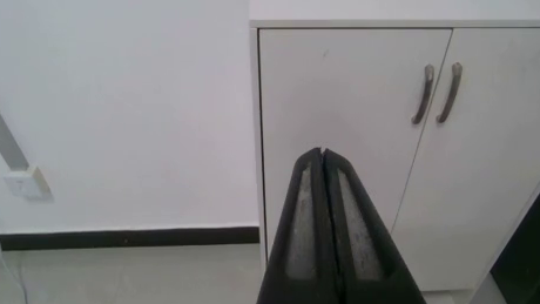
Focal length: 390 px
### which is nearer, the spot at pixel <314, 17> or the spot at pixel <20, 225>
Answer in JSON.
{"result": "spot at pixel <314, 17>"}

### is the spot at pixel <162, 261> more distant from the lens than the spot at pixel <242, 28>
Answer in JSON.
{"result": true}

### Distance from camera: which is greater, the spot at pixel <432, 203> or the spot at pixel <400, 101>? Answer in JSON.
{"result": "spot at pixel <432, 203>"}

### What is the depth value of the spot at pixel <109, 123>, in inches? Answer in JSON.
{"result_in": 36.6}

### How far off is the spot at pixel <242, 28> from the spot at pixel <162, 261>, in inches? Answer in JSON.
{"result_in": 29.2}

